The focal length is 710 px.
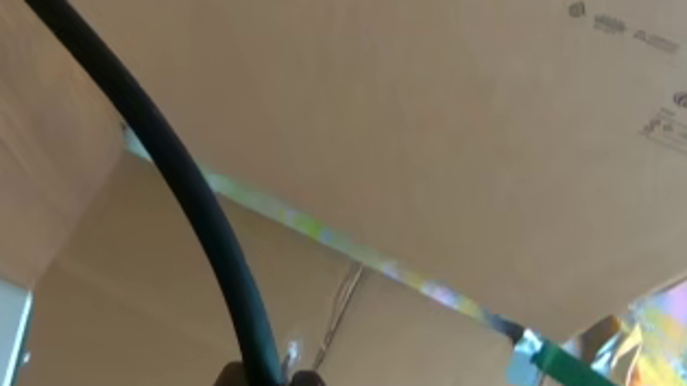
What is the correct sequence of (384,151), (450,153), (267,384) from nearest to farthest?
1. (267,384)
2. (450,153)
3. (384,151)

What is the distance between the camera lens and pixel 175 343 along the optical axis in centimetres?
107.2

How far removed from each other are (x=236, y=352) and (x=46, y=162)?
0.40 meters

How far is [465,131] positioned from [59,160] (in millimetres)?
585

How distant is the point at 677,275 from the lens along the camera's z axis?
0.77 m

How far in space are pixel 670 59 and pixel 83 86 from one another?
28.43 inches

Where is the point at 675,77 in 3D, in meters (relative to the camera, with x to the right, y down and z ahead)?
(0.236, -0.083, 0.523)

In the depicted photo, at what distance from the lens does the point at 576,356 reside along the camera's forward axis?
1.09m

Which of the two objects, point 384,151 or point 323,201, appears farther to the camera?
point 323,201

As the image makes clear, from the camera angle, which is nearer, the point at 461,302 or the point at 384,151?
the point at 384,151

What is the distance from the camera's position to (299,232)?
1.16m

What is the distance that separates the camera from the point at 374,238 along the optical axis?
3.439 ft

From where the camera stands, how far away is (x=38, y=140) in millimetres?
885

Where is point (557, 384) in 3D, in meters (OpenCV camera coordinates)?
(0.313, 0.282, 1.097)

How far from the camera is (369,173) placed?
0.86 metres

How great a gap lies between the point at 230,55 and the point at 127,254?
0.50 meters

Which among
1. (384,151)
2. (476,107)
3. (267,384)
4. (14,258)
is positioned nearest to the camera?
(267,384)

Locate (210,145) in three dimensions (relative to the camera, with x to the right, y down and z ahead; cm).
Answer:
(-19.0, -6.8, 99.4)

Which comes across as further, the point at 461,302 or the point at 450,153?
the point at 461,302

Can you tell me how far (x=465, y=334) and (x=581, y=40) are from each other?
67.5cm

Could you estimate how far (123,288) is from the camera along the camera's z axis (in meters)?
1.09

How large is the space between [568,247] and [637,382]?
395 mm

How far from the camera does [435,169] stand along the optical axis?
78.0cm
